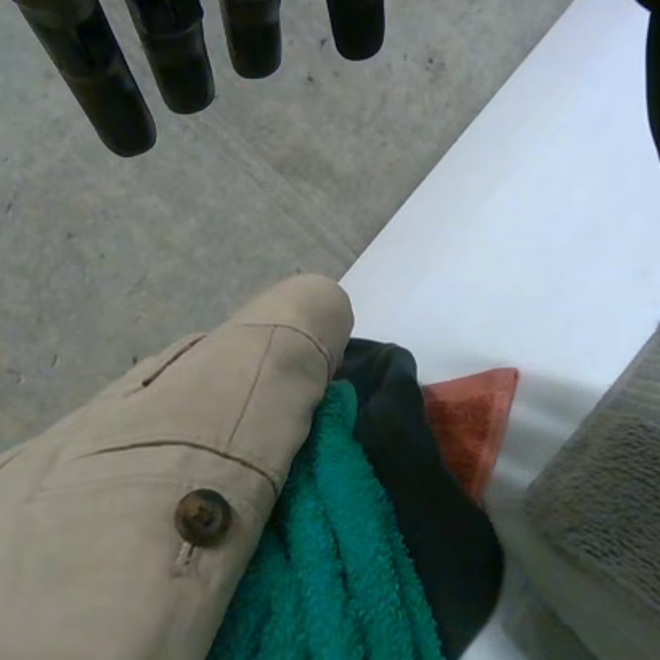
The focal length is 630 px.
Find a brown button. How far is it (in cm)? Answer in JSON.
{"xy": [201, 516], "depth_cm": 17.3}
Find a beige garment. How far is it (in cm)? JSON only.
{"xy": [71, 501], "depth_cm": 18.5}
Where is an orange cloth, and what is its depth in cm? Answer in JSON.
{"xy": [474, 416], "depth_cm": 29.4}
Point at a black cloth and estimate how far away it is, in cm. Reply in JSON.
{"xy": [423, 485], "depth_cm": 21.7}
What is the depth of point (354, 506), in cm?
20.4
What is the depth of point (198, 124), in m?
0.575
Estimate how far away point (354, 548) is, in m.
0.197
